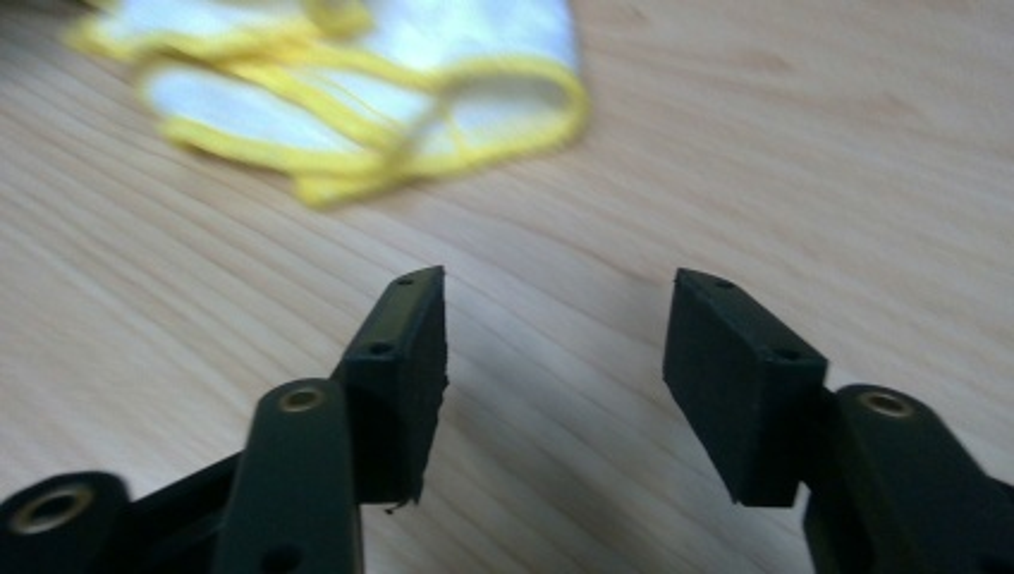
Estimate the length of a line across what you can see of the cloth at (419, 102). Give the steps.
Real size ~ 12.9 cm
Edge pixels: (147, 102), (587, 102)
Apparent size = 587 - 147 = 440 px
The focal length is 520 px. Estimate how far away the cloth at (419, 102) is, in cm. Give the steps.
Depth = focal length * real size / apparent size = 520 * 12.9 / 440 = 15.2 cm
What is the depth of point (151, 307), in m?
0.13
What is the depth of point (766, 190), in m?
0.14
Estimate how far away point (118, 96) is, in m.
0.17
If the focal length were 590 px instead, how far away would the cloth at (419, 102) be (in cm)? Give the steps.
Depth = focal length * real size / apparent size = 590 * 12.9 / 440 = 17.3 cm
